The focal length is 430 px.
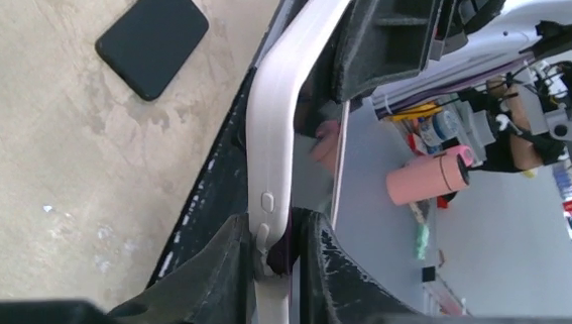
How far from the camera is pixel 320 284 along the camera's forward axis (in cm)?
8.7

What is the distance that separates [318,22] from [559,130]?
837 mm

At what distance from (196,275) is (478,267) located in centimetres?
263.3

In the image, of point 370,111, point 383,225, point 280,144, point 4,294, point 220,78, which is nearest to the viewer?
point 280,144

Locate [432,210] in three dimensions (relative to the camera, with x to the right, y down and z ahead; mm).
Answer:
(319, 105, 936)

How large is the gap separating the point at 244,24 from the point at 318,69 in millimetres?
464

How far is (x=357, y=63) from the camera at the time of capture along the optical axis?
6.01 inches

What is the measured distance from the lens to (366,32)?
0.15 metres

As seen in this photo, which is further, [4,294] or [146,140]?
[146,140]

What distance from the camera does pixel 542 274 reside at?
222.2cm

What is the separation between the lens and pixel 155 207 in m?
0.38

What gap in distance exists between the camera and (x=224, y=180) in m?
0.45

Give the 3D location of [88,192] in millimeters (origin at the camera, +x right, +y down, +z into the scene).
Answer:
(-149, 23, 332)

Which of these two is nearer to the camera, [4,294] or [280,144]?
[280,144]

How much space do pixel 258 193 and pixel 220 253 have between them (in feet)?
0.06

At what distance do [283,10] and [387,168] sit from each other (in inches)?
13.91

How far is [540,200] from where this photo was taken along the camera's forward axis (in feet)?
8.04

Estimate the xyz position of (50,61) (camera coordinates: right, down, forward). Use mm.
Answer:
(-181, -78, 337)

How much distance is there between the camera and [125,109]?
38.1 centimetres

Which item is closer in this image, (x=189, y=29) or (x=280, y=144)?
(x=280, y=144)

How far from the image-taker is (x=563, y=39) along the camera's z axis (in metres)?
0.46

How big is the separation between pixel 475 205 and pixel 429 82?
6.805 ft

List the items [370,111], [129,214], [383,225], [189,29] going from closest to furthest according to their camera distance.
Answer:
[129,214] → [189,29] → [383,225] → [370,111]
